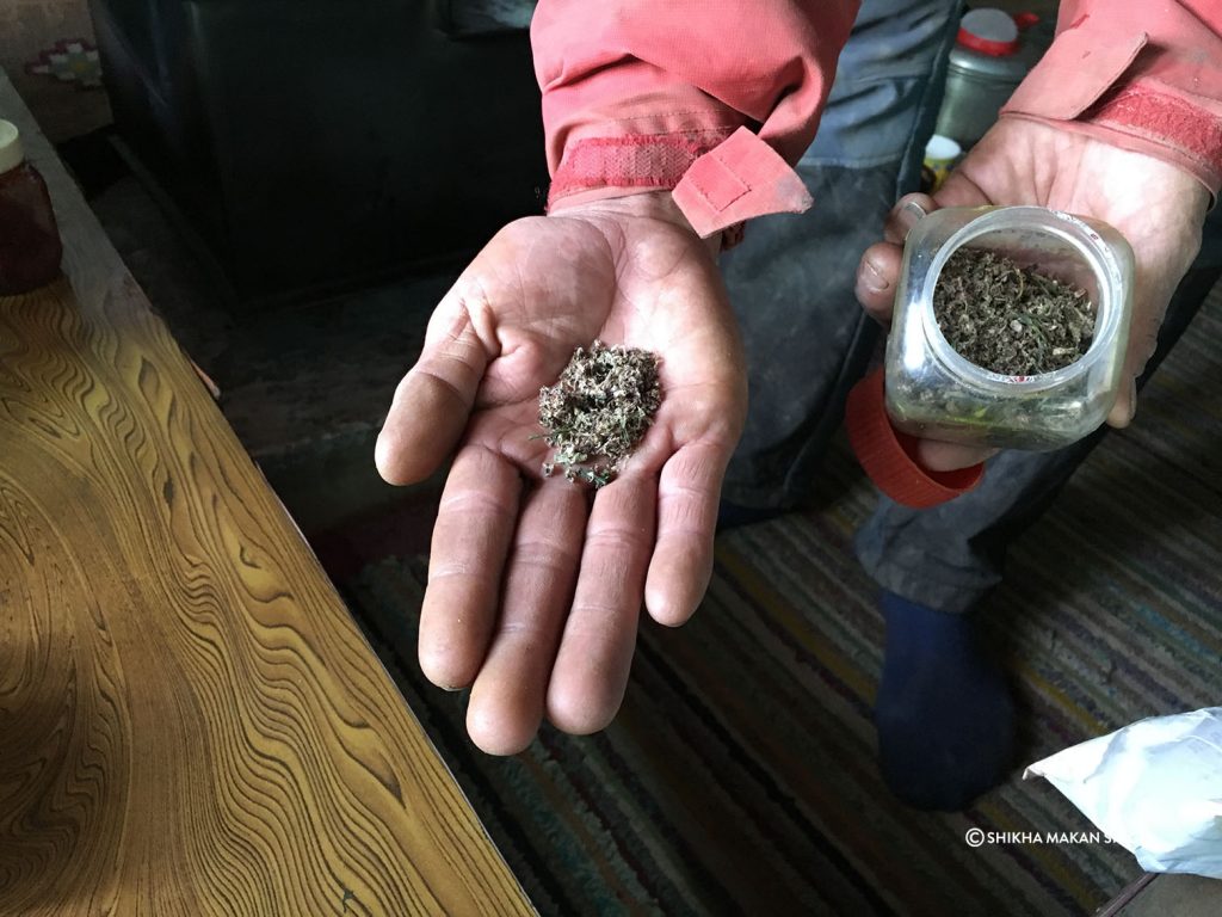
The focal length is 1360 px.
Is it pixel (810, 787) or pixel (277, 719) that's closer to the camera? Answer: Pixel (277, 719).
Kindly provide the distance between the glass jar at pixel (986, 393) and pixel (975, 554). Answer: 0.255 m.
Let me check the distance from pixel (421, 425) to pixel (810, 787). Answer: 0.335 m.
